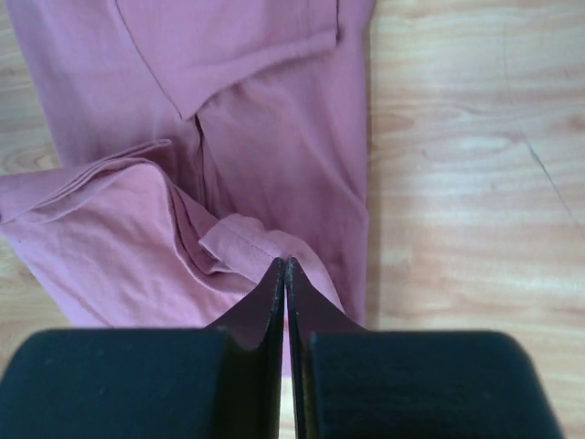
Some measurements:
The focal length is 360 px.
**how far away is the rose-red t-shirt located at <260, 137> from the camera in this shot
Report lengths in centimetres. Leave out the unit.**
21.4

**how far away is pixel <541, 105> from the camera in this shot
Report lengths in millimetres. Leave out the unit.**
176

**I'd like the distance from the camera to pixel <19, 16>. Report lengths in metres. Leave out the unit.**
0.241

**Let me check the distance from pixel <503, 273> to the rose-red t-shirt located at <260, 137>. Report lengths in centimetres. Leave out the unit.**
16.7

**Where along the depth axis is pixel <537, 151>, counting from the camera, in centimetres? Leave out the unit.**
18.4

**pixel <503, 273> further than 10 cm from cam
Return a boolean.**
True

